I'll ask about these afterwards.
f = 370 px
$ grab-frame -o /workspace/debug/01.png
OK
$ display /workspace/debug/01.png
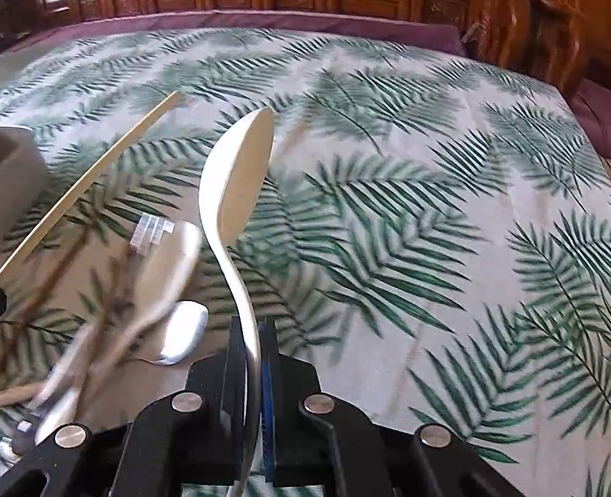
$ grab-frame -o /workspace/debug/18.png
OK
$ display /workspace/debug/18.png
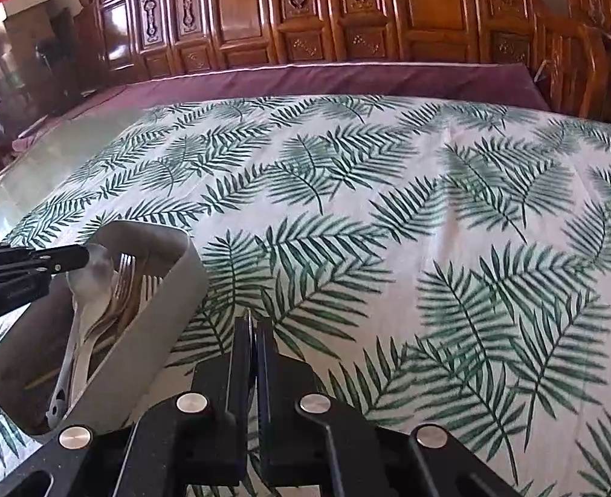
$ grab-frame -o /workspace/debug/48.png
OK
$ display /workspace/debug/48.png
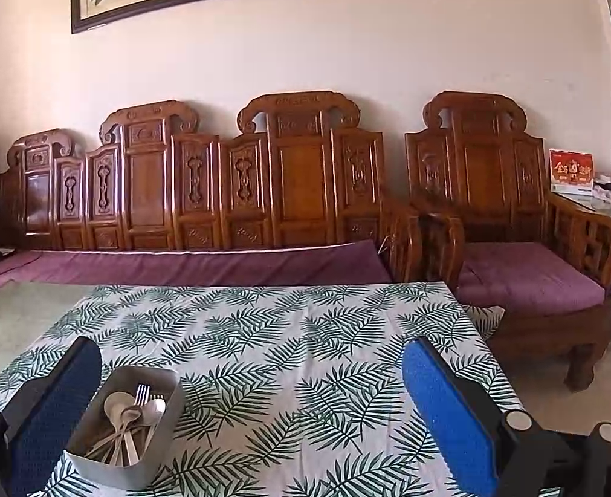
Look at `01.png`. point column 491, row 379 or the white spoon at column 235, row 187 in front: the white spoon at column 235, row 187
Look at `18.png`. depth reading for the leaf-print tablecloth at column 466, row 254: 30.2 cm
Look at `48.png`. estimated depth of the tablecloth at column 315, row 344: 69.0 cm
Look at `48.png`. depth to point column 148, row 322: 76.3 cm
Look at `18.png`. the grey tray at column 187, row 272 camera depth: 27.7 cm
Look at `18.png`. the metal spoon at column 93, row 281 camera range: 29.0 cm
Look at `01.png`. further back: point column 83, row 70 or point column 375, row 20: point column 375, row 20
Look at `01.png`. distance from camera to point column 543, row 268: 22.5 cm
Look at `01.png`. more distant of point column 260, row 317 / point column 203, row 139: point column 203, row 139
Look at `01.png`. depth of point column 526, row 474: 13.9 cm
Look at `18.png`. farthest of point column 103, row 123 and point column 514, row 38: point column 514, row 38
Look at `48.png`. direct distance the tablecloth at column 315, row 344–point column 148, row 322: 37.2 cm
